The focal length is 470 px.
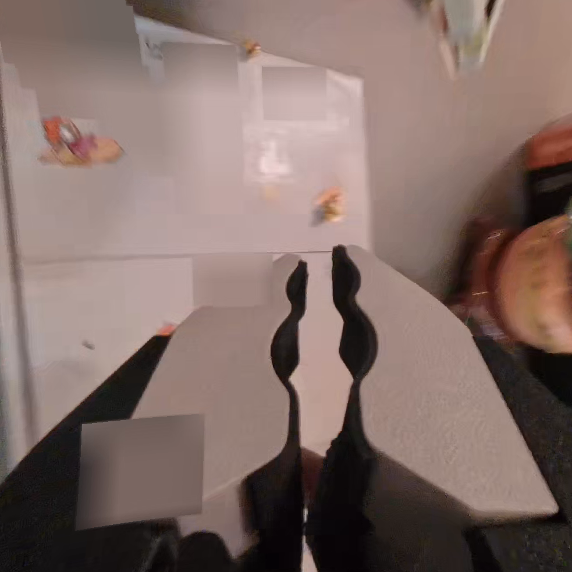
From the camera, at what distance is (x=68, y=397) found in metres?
0.186

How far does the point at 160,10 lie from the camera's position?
0.207 m

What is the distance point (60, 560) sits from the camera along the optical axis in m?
0.060

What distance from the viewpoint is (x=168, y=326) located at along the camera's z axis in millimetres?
206

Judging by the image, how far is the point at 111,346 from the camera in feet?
0.637

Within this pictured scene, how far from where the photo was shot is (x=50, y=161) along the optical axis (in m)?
0.185

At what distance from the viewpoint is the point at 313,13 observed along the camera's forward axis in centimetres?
24.9

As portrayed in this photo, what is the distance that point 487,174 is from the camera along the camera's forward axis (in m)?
0.326

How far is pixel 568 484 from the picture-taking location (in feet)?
0.205
